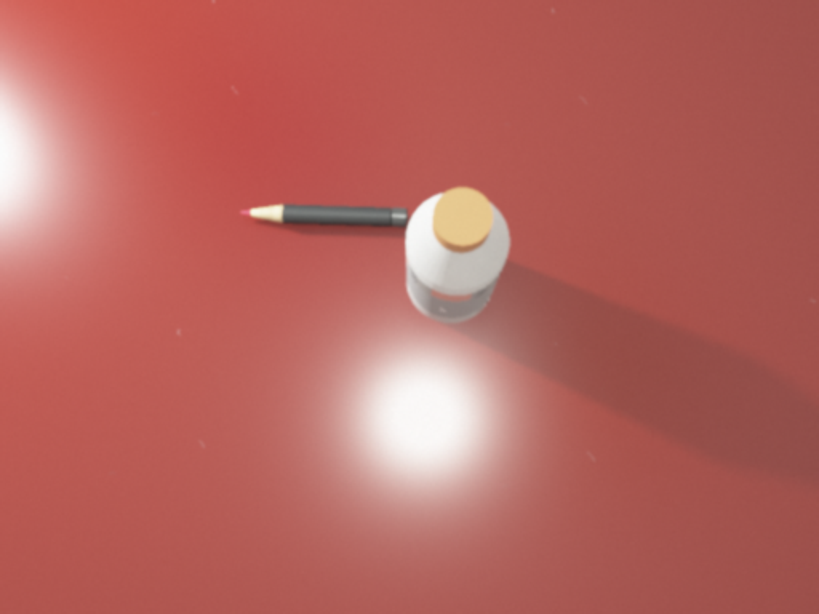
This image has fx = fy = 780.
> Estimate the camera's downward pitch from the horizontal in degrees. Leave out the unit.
76
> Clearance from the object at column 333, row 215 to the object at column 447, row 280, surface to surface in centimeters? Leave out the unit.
1.7
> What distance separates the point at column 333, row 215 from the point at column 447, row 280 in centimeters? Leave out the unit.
12.0
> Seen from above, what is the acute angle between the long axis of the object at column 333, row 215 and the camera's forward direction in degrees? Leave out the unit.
88
